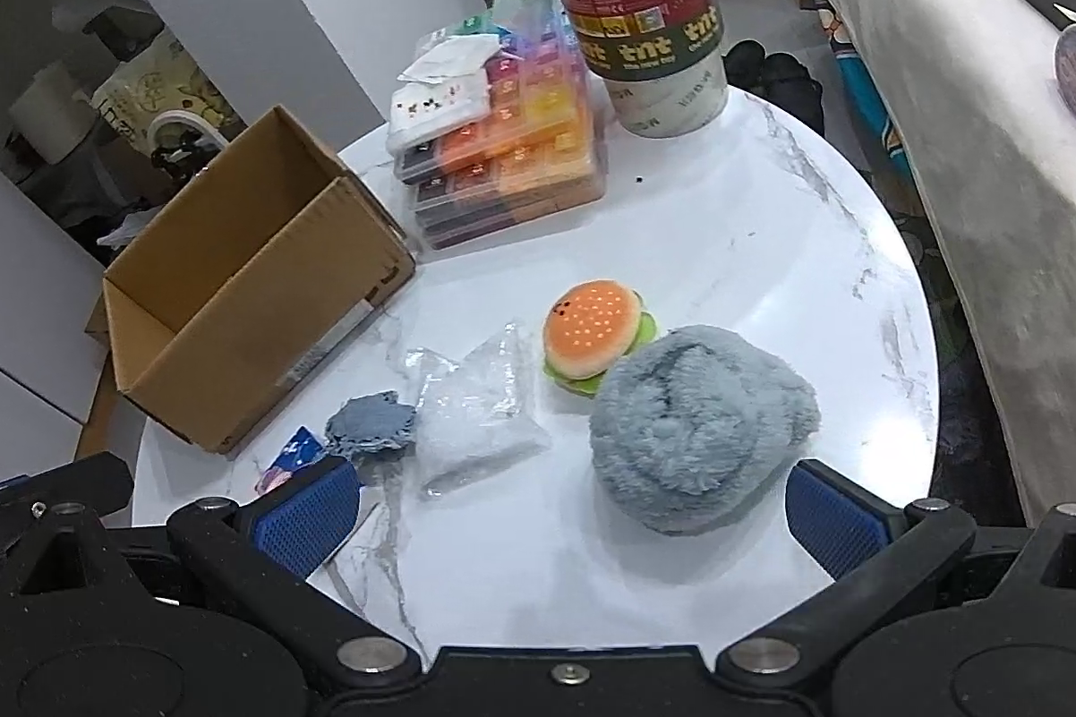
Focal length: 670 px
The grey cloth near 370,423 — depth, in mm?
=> The grey cloth near 370,423 sits about 363 mm away.
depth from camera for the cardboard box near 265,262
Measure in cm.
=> Somewhere near 36.7 cm.
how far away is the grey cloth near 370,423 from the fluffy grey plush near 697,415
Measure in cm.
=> That's roughly 19.6 cm.
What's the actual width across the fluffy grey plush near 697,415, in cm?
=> Probably around 9.0 cm.
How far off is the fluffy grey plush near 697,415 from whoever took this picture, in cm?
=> It's roughly 25.8 cm from the lens.
